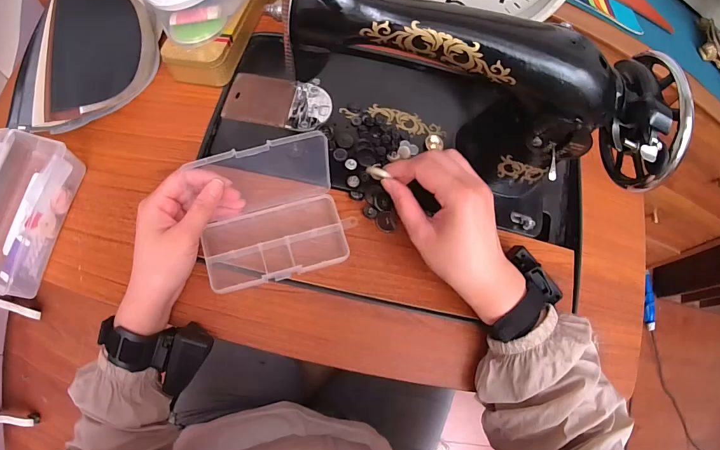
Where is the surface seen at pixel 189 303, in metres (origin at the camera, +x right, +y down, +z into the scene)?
(-0.155, 0.072, 0.330)

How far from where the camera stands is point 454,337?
35.7cm

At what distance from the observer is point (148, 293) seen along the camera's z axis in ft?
0.922

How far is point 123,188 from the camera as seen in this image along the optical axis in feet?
1.170

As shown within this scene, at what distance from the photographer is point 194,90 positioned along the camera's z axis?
39.1cm

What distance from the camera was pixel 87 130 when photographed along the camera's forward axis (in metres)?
0.368

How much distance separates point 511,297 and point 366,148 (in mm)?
203

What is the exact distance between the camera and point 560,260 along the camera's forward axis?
39.5 centimetres

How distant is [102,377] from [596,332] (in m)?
0.500

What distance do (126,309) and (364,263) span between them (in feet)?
0.716

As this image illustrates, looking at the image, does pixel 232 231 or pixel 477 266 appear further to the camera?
pixel 232 231

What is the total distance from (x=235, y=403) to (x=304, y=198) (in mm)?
329

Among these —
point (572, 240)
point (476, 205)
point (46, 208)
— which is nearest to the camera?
point (476, 205)

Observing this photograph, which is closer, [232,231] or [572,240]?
[232,231]

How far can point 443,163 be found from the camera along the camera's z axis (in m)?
0.307

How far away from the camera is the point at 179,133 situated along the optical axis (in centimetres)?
37.6

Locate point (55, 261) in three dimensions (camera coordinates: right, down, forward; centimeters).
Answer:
(-31.9, 3.6, 32.2)

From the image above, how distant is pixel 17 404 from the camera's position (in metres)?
0.851

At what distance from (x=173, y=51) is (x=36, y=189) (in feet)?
0.725

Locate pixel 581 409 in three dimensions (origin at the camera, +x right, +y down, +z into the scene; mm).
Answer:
(205, 159, 284)

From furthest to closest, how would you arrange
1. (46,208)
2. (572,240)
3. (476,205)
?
(572,240) > (46,208) > (476,205)

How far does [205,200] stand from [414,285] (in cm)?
20.5
